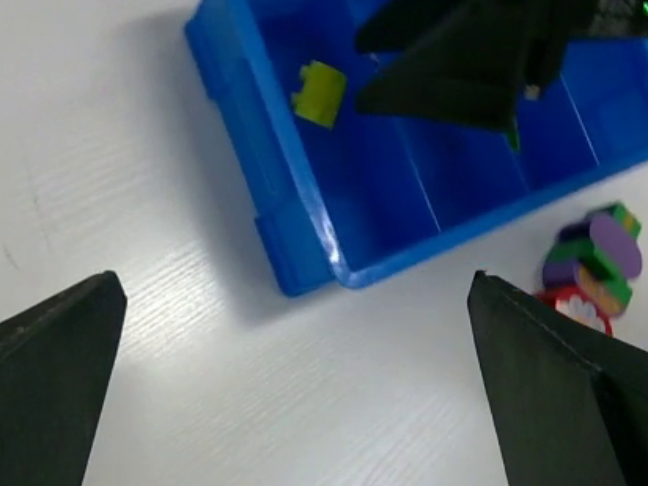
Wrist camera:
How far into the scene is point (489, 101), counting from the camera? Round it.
It's about 0.30 meters away.
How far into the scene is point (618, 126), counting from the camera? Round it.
It's about 0.52 meters away.
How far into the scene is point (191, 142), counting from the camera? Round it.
It's about 0.38 meters away.
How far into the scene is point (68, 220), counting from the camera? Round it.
It's about 0.34 meters away.
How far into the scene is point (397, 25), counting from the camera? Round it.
It's about 0.35 meters away.
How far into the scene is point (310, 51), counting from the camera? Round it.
It's about 0.42 meters away.
